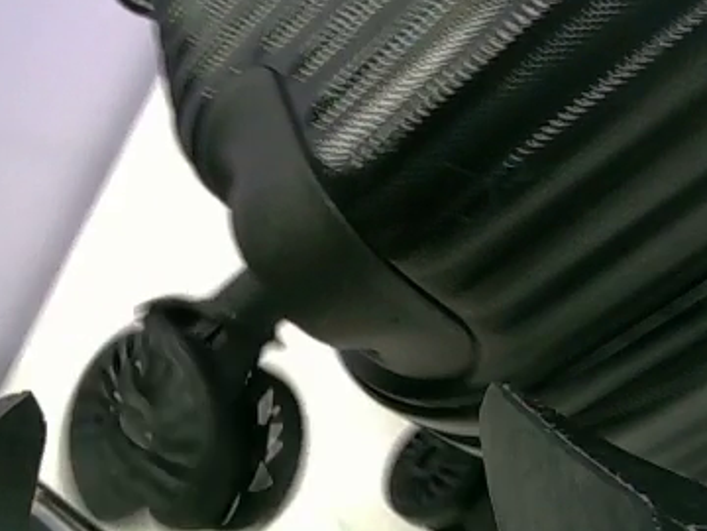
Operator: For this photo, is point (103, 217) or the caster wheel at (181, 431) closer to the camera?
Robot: the caster wheel at (181, 431)
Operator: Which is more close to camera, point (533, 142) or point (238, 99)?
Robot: point (533, 142)
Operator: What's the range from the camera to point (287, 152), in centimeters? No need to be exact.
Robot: 19 cm
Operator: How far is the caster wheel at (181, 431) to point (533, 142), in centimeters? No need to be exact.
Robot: 12 cm
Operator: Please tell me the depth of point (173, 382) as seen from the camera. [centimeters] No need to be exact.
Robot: 21 cm
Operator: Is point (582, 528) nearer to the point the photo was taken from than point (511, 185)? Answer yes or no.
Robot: yes
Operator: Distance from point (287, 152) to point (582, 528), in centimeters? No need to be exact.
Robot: 11 cm
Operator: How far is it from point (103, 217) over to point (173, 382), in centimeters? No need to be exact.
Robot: 56 cm
